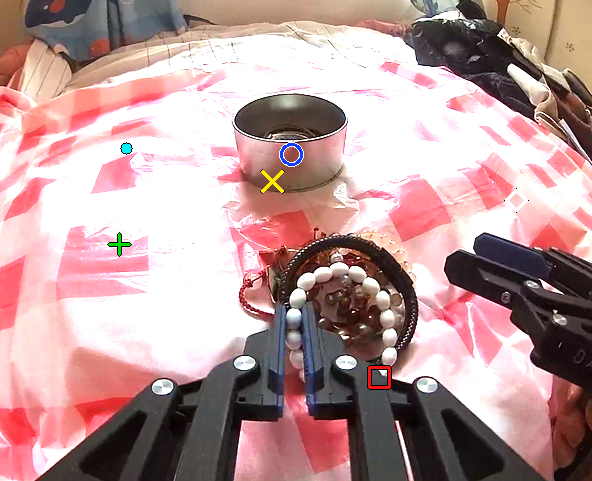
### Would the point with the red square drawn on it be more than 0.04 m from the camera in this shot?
Yes.

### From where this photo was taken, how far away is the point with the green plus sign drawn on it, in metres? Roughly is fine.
0.14

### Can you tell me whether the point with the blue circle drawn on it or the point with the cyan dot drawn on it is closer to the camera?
point with the blue circle drawn on it

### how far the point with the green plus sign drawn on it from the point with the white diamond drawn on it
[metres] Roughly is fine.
0.34

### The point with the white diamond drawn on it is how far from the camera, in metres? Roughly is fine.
0.20

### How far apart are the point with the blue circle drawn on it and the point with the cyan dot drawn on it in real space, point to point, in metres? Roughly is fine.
0.17

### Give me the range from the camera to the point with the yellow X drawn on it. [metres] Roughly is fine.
0.21

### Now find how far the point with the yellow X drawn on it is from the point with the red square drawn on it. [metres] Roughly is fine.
0.17

